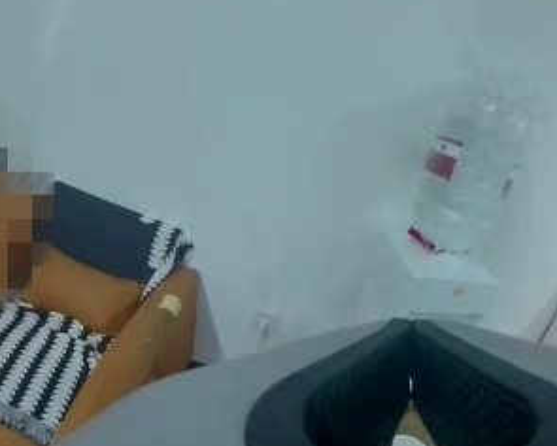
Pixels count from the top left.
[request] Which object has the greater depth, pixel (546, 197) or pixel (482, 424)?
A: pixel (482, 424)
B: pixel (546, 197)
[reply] B
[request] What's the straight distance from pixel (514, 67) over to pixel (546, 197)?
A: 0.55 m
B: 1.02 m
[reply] A
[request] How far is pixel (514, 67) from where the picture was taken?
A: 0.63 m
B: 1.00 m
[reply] A
